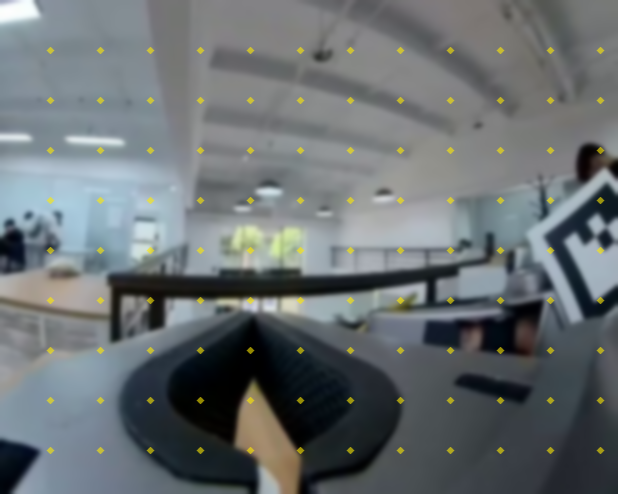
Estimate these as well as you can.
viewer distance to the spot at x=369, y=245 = 7.04 m
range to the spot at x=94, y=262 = 3.57 m
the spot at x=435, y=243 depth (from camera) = 6.02 m
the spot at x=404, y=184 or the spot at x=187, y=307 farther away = the spot at x=404, y=184
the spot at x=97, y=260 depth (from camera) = 3.62 m
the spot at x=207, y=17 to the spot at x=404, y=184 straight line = 5.96 m
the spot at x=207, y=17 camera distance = 1.68 m
